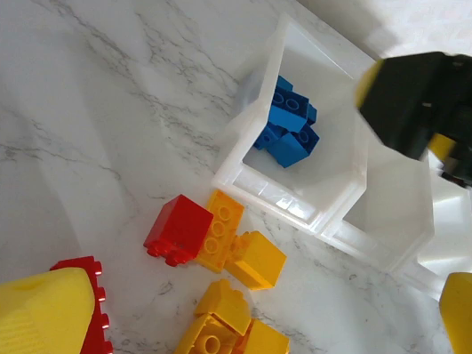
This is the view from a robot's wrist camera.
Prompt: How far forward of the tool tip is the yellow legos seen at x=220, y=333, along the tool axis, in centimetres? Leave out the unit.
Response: 9.8

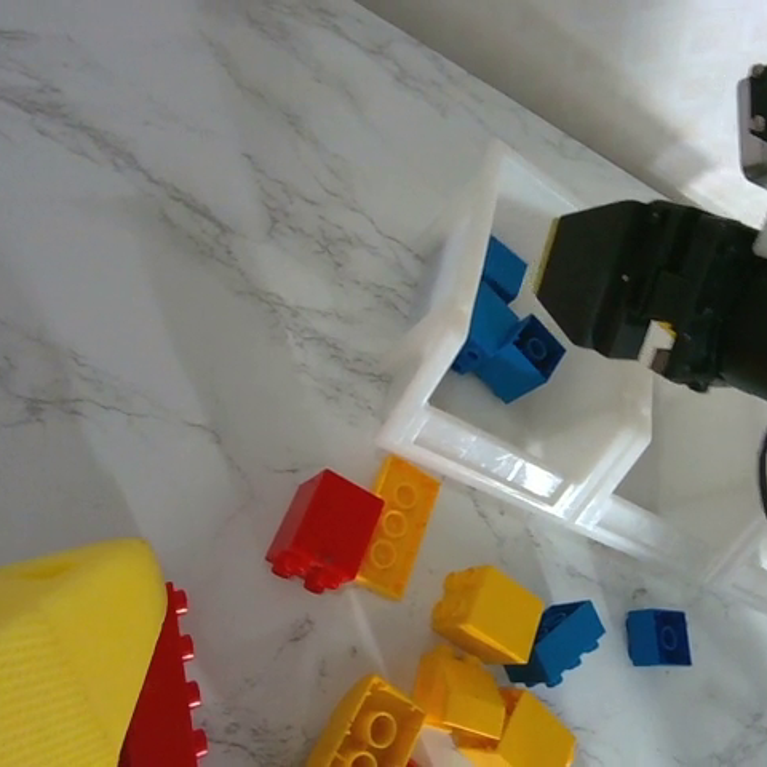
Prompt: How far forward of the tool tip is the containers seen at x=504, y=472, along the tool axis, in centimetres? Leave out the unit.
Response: 19.0

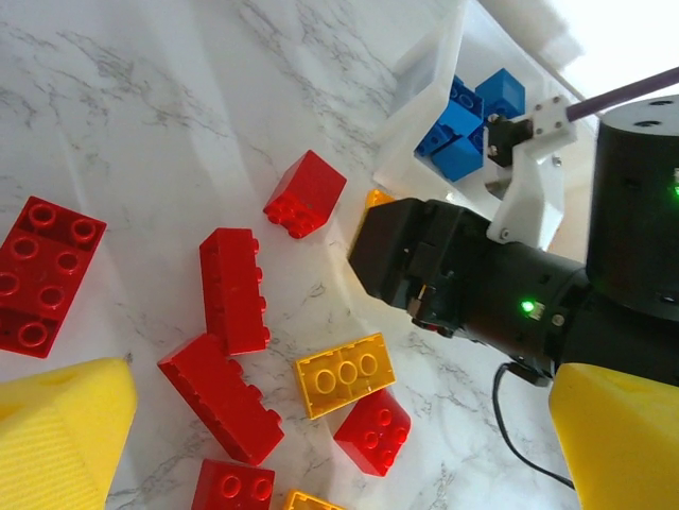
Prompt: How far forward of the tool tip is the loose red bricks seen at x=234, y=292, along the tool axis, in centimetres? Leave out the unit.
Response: 10.0

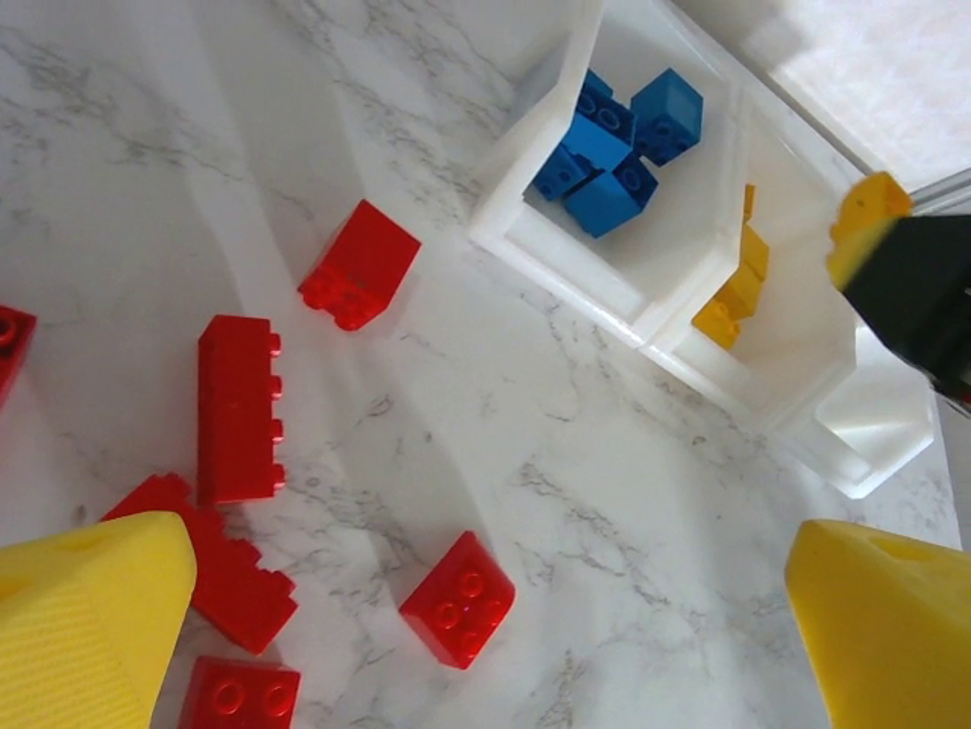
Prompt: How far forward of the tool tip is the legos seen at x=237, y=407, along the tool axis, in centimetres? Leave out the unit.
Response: 9.6

